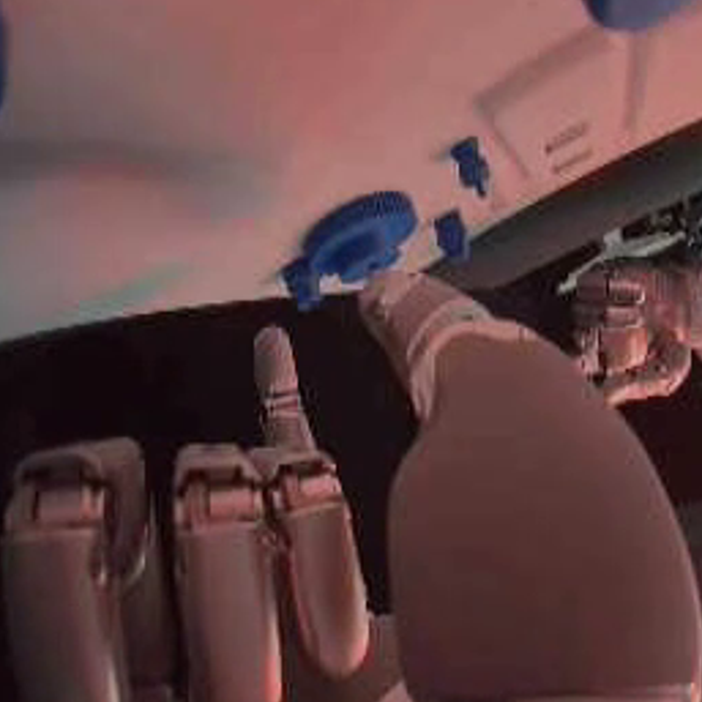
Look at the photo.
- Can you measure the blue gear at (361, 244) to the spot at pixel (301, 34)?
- 11 centimetres
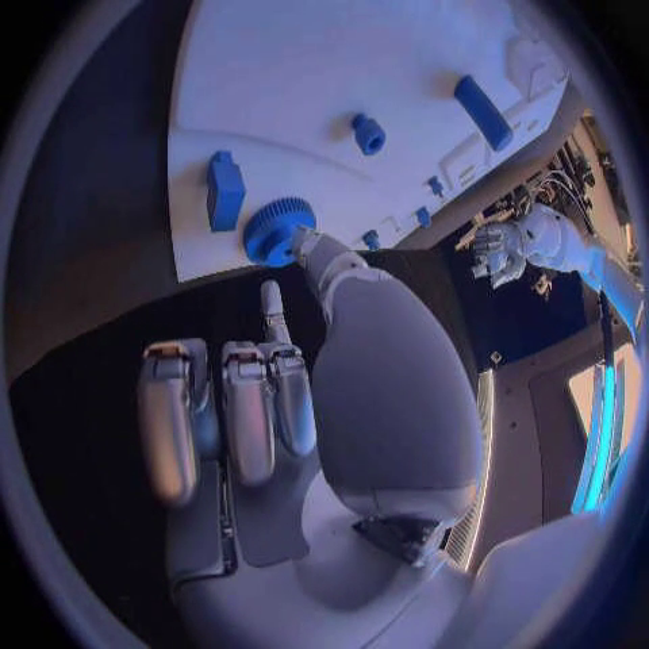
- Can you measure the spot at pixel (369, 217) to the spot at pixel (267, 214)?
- 14 centimetres
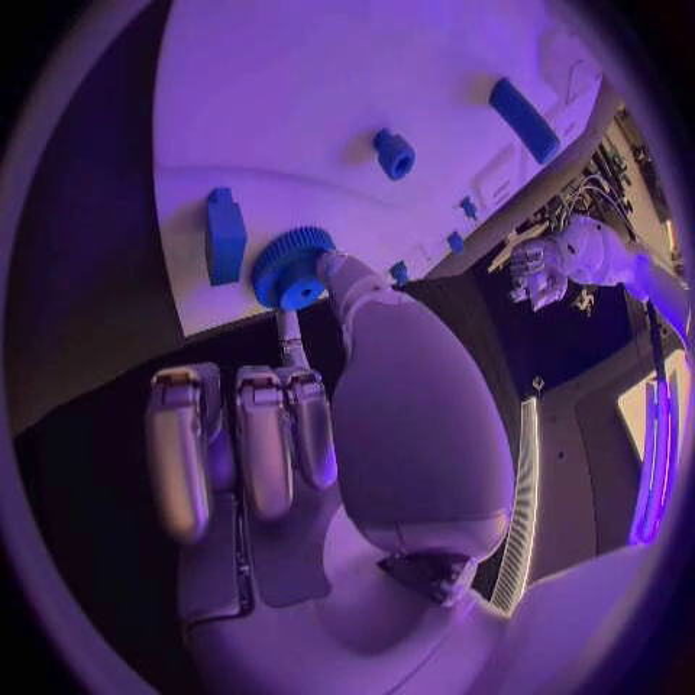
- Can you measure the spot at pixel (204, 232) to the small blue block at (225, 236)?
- 3 centimetres
